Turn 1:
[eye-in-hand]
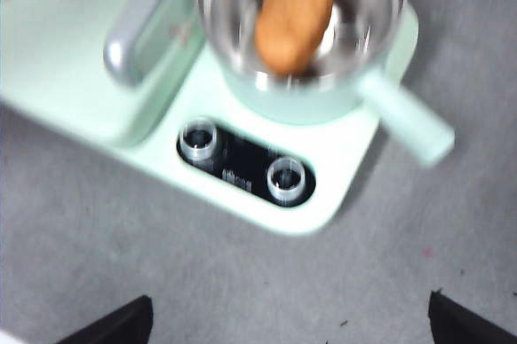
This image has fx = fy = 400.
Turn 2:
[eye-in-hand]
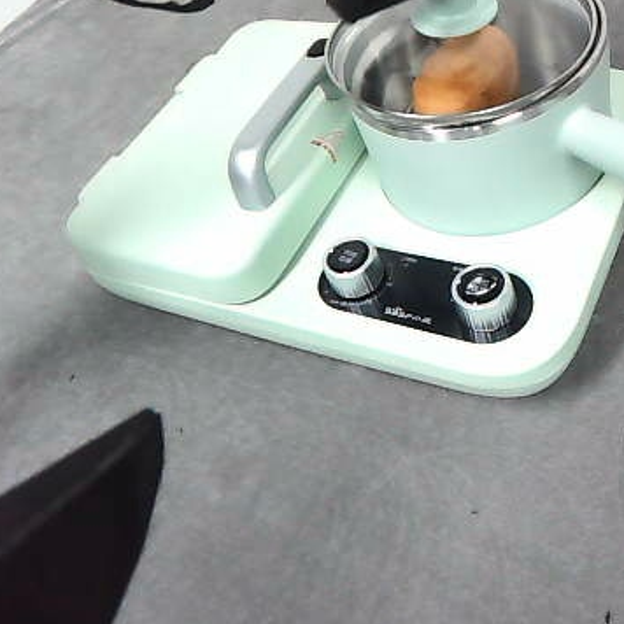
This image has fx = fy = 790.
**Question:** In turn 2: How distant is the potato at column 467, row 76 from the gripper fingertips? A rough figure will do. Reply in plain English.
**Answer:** The distance separating the potato at column 467, row 76 from the fingertips is 35 centimetres.

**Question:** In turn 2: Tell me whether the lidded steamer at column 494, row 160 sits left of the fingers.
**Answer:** nope

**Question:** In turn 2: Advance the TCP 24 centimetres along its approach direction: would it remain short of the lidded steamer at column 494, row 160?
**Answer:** yep

